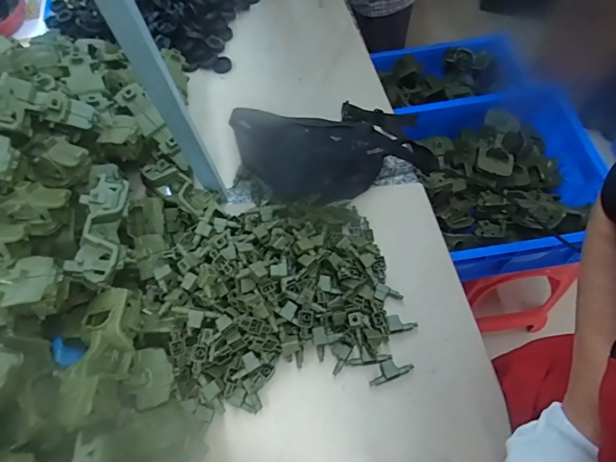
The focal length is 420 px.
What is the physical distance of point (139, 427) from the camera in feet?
1.771

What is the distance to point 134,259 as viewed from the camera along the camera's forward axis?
2.135 feet

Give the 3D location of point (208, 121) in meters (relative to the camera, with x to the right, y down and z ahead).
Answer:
(-0.222, -0.244, 0.936)

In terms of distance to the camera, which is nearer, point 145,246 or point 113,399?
point 113,399

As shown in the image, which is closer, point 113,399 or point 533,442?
point 533,442

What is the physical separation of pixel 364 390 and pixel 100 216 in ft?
1.538

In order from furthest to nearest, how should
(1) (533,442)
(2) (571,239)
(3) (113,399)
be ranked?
(2) (571,239) → (3) (113,399) → (1) (533,442)

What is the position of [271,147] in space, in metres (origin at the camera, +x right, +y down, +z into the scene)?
(-0.060, -0.139, 0.698)

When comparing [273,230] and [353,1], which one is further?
[353,1]

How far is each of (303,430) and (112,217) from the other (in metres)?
0.424

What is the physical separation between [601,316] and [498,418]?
284 mm

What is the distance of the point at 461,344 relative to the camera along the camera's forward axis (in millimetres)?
624

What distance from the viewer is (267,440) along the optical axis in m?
0.585

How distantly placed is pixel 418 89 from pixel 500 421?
101.9 centimetres

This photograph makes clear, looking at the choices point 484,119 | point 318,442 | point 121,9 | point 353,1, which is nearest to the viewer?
point 121,9

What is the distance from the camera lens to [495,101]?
942 mm

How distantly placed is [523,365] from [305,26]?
0.845 meters

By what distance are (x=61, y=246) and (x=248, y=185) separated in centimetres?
32.1

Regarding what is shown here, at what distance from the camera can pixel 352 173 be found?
28.75 inches

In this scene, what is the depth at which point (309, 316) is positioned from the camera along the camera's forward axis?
61.3cm

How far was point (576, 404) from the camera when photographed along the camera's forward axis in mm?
353

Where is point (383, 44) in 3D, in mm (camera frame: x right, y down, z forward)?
(253, -624, 1397)

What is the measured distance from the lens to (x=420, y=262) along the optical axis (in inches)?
27.12
